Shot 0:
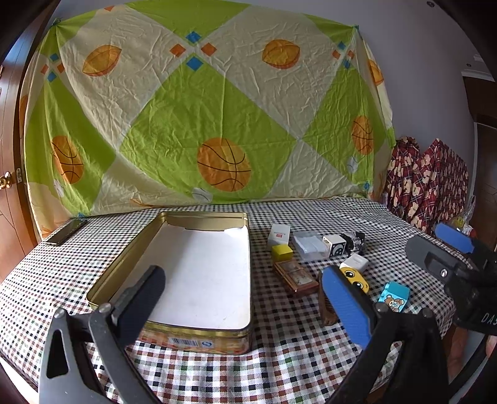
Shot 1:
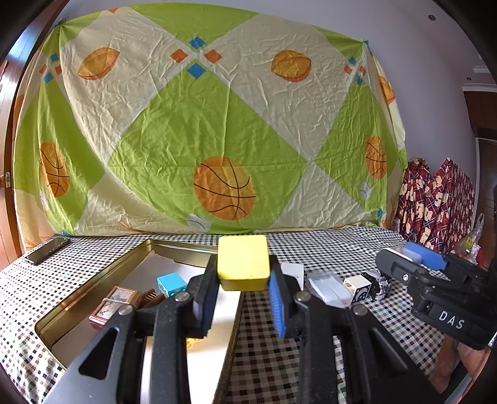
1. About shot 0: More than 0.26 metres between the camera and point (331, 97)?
yes
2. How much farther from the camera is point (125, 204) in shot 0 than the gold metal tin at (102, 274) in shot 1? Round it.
0.31 metres
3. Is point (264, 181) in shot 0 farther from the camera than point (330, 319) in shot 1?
yes
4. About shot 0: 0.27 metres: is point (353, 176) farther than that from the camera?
yes
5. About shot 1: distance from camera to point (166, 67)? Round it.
0.35 metres
